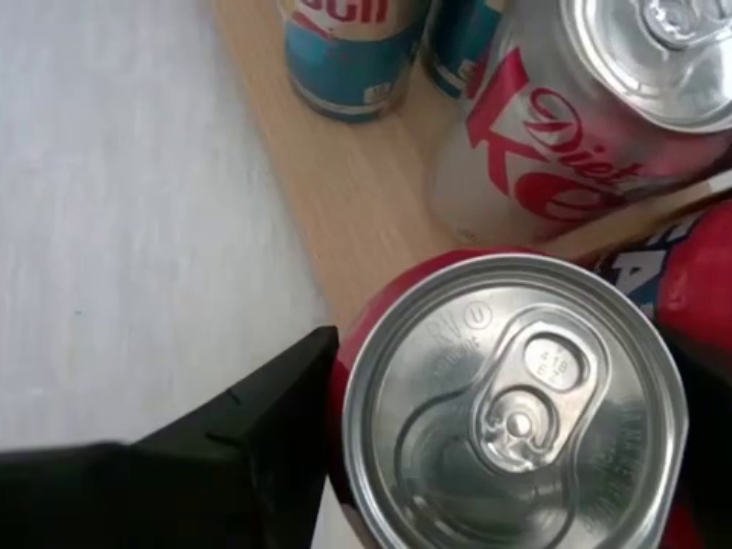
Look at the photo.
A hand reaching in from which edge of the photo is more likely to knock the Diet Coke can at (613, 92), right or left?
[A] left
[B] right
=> B
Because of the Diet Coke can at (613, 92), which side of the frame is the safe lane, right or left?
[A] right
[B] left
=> B
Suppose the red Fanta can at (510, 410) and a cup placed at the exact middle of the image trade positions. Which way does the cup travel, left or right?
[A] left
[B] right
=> B
